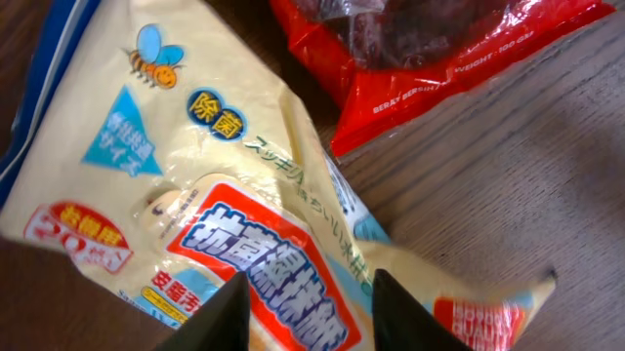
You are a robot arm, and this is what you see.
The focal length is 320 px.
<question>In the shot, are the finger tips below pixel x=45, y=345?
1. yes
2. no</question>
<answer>2. no</answer>
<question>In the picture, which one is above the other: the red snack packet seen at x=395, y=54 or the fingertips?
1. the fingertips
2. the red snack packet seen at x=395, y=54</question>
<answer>2. the red snack packet seen at x=395, y=54</answer>
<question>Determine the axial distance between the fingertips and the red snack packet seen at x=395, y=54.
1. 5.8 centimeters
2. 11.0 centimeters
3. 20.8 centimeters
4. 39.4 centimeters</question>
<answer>1. 5.8 centimeters</answer>
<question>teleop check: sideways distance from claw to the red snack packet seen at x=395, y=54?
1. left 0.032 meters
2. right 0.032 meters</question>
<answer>2. right 0.032 meters</answer>
